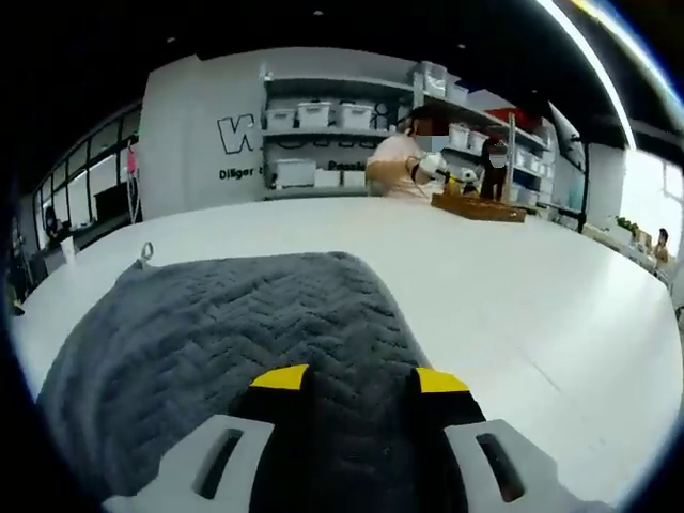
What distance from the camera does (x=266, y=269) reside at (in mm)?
258

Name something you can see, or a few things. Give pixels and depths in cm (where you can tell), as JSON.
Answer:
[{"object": "wall", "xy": [203, 96]}, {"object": "wooden tray", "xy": [478, 206], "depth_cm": 62.2}]

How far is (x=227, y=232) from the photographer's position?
44.6cm

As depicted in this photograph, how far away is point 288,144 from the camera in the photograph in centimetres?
220.2

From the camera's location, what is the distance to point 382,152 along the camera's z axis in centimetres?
108.3

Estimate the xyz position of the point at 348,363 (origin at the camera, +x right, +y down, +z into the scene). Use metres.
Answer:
(-0.004, 0.060, 0.132)

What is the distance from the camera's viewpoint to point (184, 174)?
189.2 cm

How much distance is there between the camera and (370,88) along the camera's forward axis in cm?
177.9

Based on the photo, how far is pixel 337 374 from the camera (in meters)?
0.124

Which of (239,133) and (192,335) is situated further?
(239,133)

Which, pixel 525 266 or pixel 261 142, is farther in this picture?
pixel 261 142

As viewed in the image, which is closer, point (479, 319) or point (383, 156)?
point (479, 319)

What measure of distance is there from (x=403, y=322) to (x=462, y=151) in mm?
2730

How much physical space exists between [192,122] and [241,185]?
107.2 centimetres

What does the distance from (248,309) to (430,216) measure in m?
0.577

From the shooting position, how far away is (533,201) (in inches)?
112.39

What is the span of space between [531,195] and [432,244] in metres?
3.906

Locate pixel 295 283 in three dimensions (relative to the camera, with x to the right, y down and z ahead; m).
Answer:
(-0.061, 0.017, 0.227)
